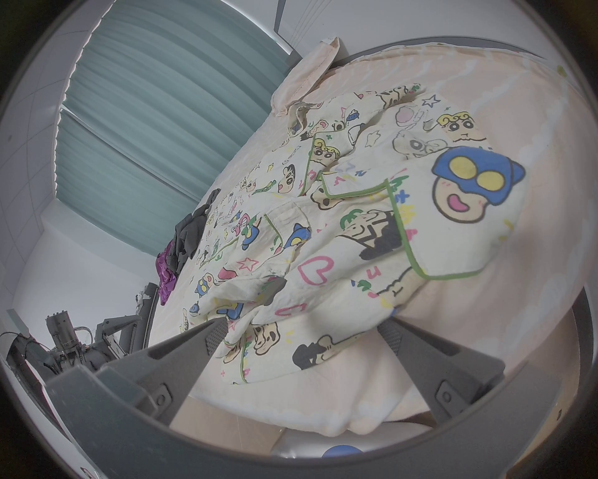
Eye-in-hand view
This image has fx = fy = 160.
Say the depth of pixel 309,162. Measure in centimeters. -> I'd estimate 17.3 centimeters.
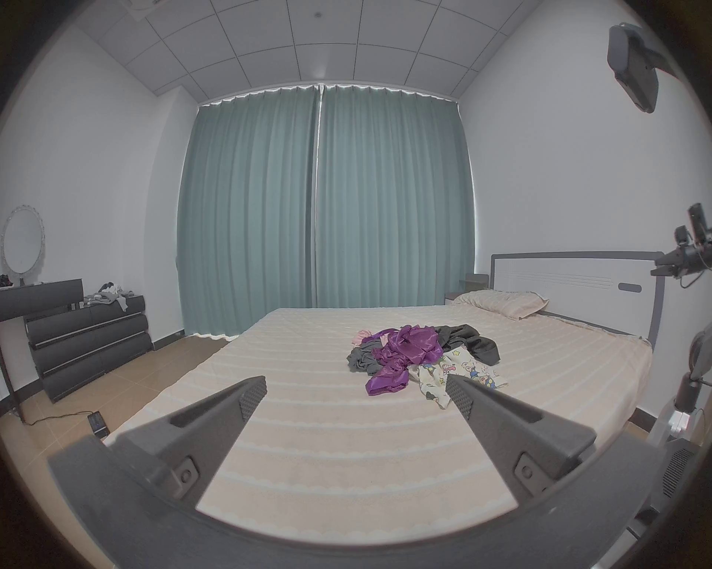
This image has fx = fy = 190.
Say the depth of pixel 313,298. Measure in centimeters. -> I'd estimate 178.0 centimeters.
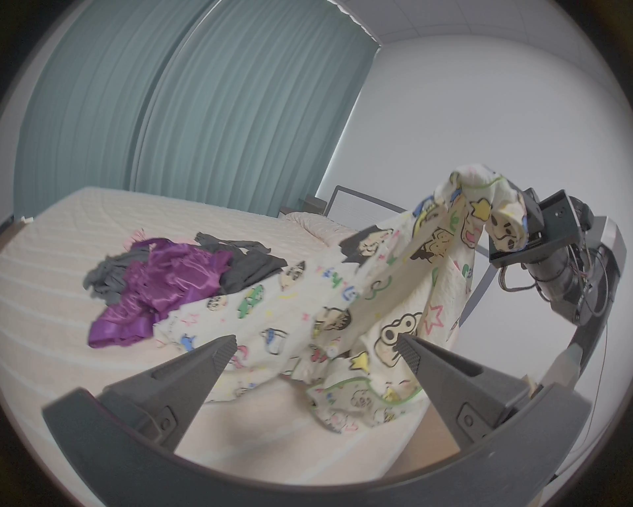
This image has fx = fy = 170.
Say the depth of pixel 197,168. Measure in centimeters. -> I'd estimate 110.8 centimeters.
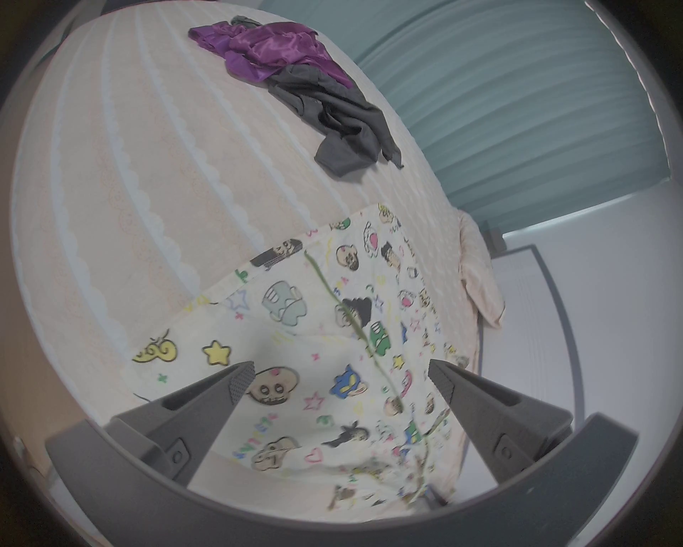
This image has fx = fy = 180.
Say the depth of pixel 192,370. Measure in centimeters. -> I'd estimate 10.6 centimeters.
